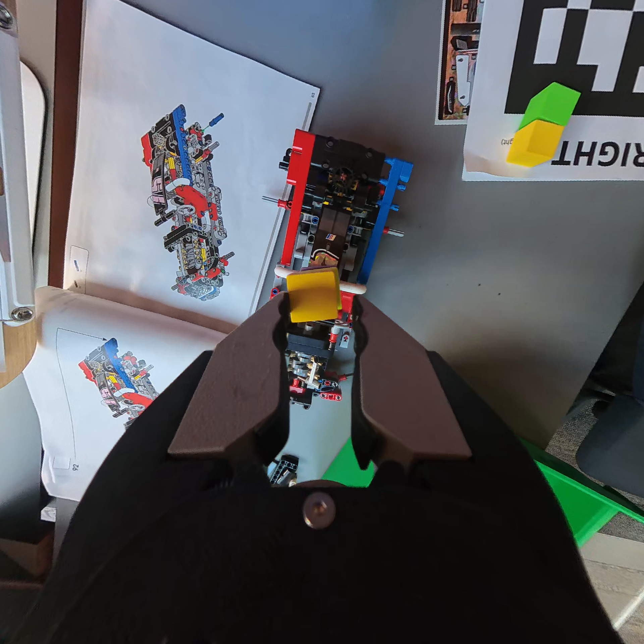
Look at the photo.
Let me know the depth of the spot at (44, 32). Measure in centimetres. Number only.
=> 22.6
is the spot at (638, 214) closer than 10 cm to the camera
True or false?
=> False
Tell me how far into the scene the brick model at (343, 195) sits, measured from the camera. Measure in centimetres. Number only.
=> 21.6
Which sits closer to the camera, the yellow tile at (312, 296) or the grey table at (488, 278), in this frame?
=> yellow tile
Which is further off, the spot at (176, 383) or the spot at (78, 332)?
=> spot at (78, 332)
